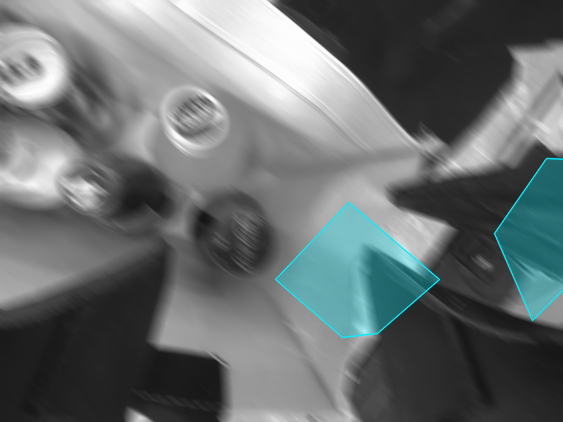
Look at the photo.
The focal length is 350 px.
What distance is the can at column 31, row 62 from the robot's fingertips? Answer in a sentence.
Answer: The gap is 211 mm.
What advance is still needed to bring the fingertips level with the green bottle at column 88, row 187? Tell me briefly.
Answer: 43 mm more.
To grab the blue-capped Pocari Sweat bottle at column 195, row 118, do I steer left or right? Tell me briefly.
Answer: Looks like left.
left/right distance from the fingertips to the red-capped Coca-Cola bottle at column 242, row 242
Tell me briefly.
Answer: Close to 10 mm left.
